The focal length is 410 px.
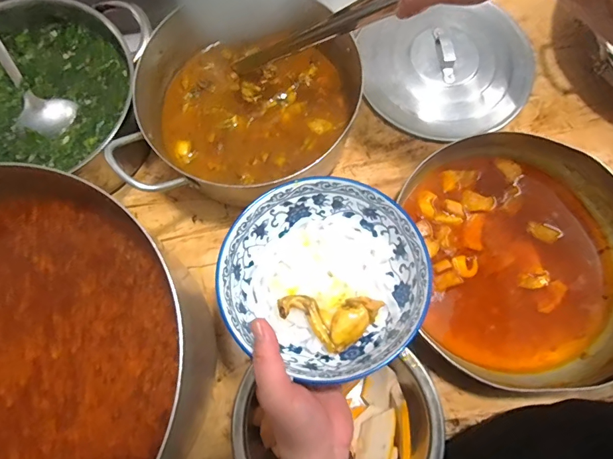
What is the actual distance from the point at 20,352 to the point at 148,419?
5.29 inches

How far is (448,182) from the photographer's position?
0.530m

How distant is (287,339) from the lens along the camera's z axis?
1.207ft

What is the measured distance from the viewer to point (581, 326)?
0.482 meters

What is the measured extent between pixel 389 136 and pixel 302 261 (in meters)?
0.280

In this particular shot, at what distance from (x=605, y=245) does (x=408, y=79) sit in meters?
0.334

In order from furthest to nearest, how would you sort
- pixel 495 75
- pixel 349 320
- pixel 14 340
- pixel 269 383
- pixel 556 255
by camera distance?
1. pixel 495 75
2. pixel 556 255
3. pixel 14 340
4. pixel 349 320
5. pixel 269 383

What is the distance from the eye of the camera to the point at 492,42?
1.982 ft

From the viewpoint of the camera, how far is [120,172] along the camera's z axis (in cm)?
40.5

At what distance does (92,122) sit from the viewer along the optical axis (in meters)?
0.513

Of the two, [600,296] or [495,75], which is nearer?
[600,296]

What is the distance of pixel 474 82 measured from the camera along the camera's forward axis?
597 mm

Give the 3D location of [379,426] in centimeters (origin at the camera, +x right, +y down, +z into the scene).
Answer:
(7.8, 21.1, 44.4)

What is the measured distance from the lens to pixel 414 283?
1.149 ft

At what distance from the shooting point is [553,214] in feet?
1.713

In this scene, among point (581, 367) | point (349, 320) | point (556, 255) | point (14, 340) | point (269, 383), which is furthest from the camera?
point (556, 255)

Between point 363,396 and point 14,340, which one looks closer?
point 14,340

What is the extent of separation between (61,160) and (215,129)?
186 mm

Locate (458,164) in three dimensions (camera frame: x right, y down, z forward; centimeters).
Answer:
(20.2, -8.6, 54.9)

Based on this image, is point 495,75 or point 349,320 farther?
point 495,75

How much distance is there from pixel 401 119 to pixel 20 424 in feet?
1.812

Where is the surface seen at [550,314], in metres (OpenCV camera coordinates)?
(0.288, 0.099, 0.487)

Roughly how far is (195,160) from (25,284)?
0.736 ft
